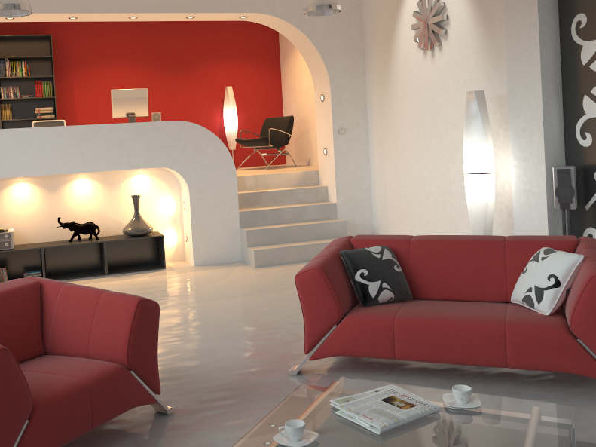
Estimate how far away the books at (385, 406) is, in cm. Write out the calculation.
Edge pixels: (330, 400), (439, 410)
Physical span ≈ 46.0 cm
Span in pixels = sqrt((439 - 330)^2 + (410 - 400)^2) = 109 px
Focal length ≈ 670 px
Distance = focal length * physical span / span in pixels = 670 * 46.0 / 109 = 282.8 cm
